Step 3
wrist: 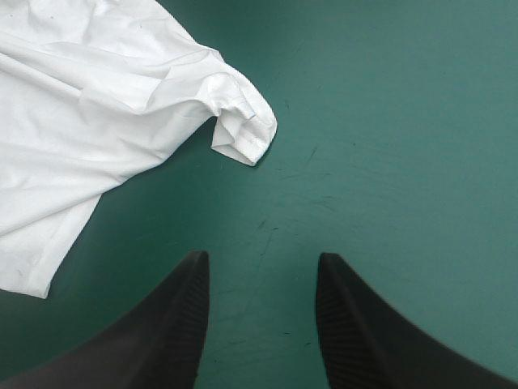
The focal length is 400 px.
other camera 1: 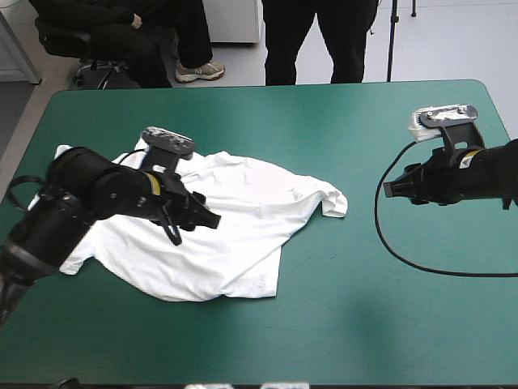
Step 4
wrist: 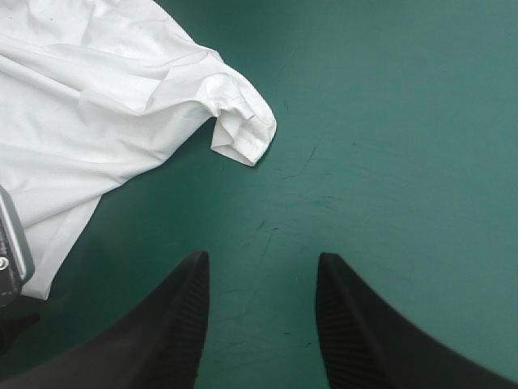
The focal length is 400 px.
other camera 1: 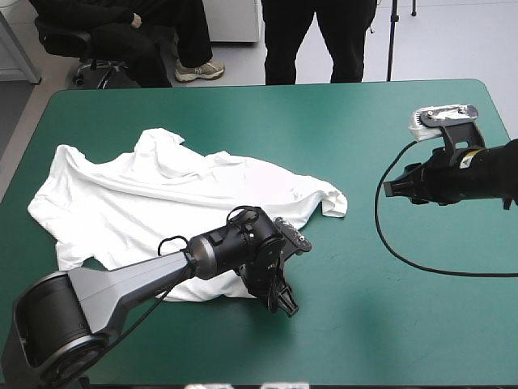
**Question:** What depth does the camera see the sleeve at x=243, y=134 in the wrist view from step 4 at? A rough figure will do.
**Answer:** 38 cm

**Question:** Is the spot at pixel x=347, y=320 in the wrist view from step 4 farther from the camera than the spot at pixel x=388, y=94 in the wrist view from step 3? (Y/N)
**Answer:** N

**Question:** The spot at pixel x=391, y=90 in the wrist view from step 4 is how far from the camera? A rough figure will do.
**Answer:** 38 cm

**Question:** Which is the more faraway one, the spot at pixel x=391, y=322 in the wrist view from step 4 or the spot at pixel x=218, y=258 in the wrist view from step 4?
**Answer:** the spot at pixel x=218, y=258 in the wrist view from step 4

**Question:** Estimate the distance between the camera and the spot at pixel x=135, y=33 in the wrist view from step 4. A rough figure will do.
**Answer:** 42 cm

